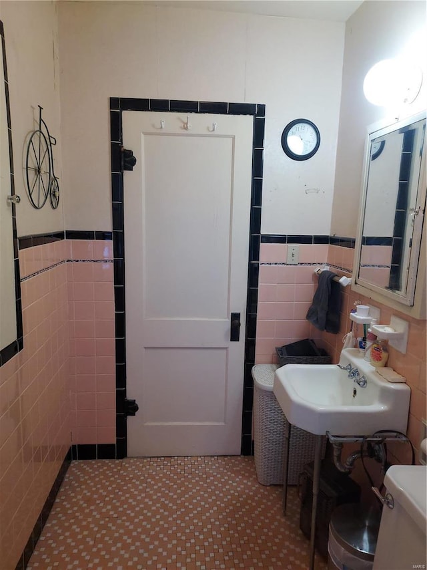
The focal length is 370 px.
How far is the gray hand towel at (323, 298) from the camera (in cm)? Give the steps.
Edge pixels: (333, 272), (319, 330)
Physical size ≈ 33.3 cm
Apparent size = sqrt((333 - 319)^2 + (330 - 272)^2) = 60 px
Depth = focal length * physical size / apparent size = 370 * 33.3 / 60 = 205.3 cm
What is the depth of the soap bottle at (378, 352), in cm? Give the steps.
Edge pixels: (377, 339), (377, 367)
Physical size ≈ 11.9 cm
Apparent size = 367 - 339 = 28 px
Depth = focal length * physical size / apparent size = 370 * 11.9 / 28 = 157.2 cm
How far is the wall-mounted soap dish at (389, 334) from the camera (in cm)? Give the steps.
Edge pixels: (396, 316), (396, 350)
Physical size ≈ 13.3 cm
Apparent size = 350 - 316 = 34 px
Depth = focal length * physical size / apparent size = 370 * 13.3 / 34 = 144.7 cm
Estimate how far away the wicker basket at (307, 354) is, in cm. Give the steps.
Edge pixels: (276, 357), (329, 354)
Physical size ≈ 32.0 cm
Apparent size = sqrt((329 - 276)^2 + (357 - 354)^2) = 53 px
Depth = focal length * physical size / apparent size = 370 * 32.0 / 53 = 223.4 cm
